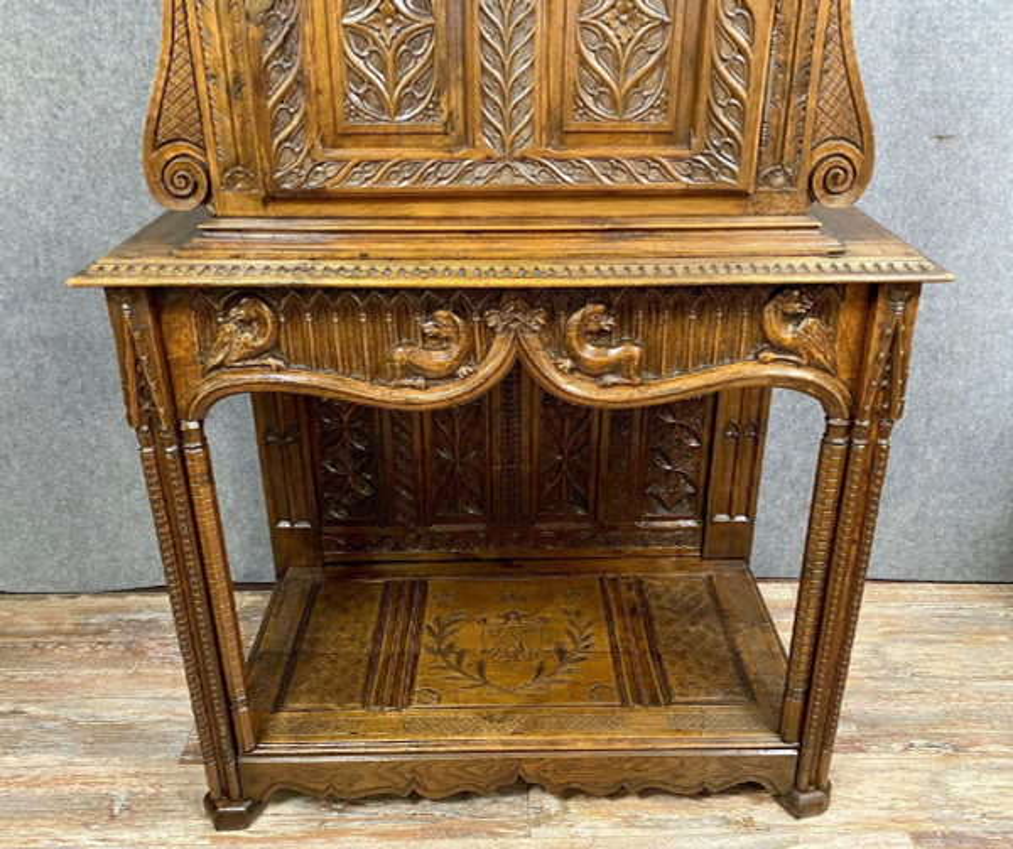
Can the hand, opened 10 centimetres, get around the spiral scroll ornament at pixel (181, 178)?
Yep
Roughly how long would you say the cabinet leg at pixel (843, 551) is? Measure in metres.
0.694 metres
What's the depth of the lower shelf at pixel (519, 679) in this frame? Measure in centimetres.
217.7 centimetres
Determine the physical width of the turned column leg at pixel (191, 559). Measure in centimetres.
7.5 centimetres
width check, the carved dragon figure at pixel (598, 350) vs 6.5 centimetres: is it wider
Yep
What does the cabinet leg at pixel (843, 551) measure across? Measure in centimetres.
8.2 centimetres
